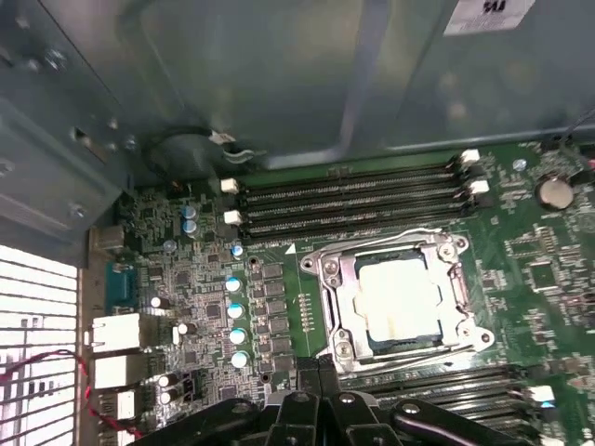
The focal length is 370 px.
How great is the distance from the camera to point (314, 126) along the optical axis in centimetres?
20.2

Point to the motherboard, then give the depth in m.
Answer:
(279, 306), 0.207 m

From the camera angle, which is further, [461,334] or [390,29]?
[461,334]

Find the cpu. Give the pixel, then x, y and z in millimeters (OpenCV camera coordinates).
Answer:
(398, 295), at (58, 39, 207)

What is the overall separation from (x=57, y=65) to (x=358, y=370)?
194 mm

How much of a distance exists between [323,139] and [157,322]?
14.3 cm

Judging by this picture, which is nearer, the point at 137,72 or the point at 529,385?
the point at 137,72

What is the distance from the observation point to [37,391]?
0.476ft

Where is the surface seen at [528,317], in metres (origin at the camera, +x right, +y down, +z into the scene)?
(0.136, 0.053, 0.213)

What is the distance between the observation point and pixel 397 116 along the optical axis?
199mm

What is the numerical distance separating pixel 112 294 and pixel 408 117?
0.191 metres

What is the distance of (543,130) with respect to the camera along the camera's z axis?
23.6cm

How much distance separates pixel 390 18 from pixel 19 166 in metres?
0.142

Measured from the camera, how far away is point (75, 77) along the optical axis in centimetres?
13.5

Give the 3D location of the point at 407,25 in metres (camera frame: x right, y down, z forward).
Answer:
(0.042, -0.076, 0.138)

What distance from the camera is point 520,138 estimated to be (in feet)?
0.790

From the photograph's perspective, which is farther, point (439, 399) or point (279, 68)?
point (439, 399)

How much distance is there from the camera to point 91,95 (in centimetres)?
14.6

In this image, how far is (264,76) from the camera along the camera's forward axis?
0.518ft
